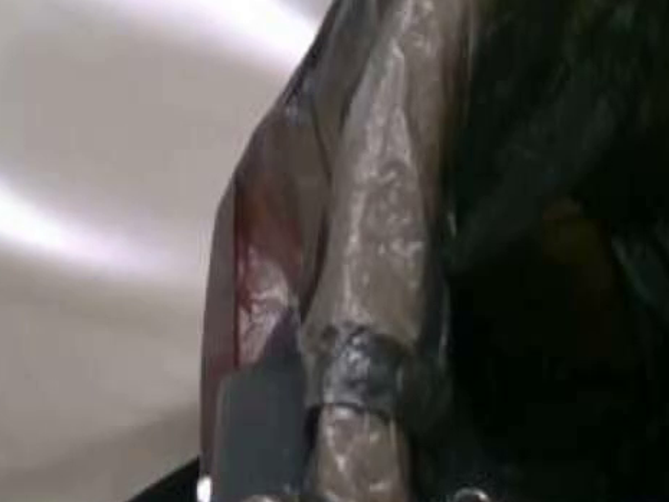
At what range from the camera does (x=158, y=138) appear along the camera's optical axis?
236 millimetres

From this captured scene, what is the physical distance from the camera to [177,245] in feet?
0.806

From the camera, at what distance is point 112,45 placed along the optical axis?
22.7 centimetres

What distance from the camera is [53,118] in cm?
22.7

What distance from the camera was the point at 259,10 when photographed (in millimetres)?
238

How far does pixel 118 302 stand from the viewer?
245mm

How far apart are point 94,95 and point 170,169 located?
3.1 centimetres

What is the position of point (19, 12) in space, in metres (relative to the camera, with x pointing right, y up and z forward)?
(-0.100, 0.057, 0.218)

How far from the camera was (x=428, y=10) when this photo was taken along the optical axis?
5.20 inches

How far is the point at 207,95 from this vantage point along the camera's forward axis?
237 millimetres

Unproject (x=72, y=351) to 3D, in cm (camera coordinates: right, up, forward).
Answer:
(-9.7, -2.8, 25.1)

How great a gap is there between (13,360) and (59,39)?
0.091 m

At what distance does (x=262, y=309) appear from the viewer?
5.88 inches

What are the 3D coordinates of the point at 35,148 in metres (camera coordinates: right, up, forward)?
(-0.100, 0.026, 0.228)

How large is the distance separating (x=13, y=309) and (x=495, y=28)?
7.09 inches
